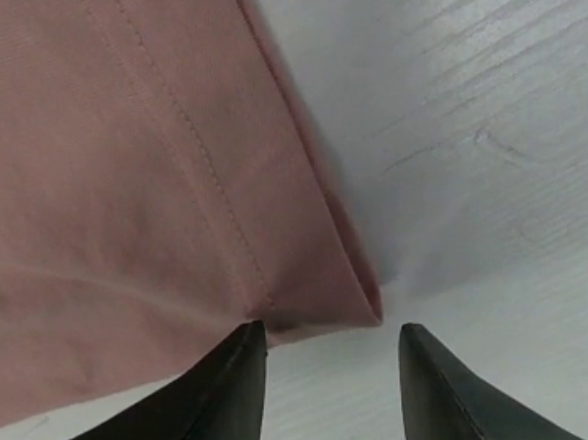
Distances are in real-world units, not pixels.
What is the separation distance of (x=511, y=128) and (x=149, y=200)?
78 millimetres

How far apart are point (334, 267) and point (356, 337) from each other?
2.5cm

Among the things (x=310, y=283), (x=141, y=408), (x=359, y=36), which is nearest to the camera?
(x=141, y=408)

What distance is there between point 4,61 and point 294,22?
5.6cm

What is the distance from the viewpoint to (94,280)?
15.1cm

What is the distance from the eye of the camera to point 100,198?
142mm

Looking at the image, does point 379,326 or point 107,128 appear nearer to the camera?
point 107,128

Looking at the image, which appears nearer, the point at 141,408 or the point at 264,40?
the point at 141,408

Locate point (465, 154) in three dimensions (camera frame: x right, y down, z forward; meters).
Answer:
(0.037, -0.014, 0.137)

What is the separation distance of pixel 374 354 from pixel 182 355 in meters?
0.049

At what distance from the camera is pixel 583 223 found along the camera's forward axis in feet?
0.472

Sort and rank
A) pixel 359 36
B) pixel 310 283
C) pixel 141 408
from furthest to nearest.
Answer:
pixel 310 283
pixel 359 36
pixel 141 408

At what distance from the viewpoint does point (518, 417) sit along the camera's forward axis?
89mm

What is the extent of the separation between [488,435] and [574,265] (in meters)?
0.081

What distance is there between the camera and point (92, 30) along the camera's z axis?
125 millimetres

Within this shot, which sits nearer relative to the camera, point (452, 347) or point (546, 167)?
point (546, 167)

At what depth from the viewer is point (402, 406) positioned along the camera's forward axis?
0.165 m

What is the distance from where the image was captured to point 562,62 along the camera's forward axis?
127mm

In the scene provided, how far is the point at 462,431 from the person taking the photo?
0.276 ft

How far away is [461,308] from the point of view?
0.513 ft

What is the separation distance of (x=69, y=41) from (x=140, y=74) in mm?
14

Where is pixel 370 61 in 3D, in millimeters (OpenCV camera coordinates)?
(15, -31, 128)

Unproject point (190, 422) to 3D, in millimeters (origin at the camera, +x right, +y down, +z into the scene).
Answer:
(-14, 28, 88)
